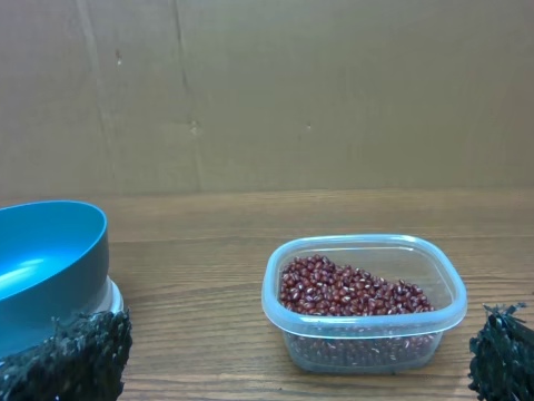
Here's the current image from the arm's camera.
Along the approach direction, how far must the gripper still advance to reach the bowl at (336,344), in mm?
129 mm along the approach axis.

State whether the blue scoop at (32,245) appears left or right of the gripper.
Left, that's it.

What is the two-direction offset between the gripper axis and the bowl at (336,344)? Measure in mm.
In the end effector's frame, pointing the fingers straight at the bowl at (336,344) calls for a shift of 21 mm right and 141 mm down.

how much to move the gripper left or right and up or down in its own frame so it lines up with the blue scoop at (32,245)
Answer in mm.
It's 280 mm left and 122 mm down in the gripper's frame.

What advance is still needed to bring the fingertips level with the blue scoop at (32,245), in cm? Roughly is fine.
Roughly 24 cm ahead of the tips.

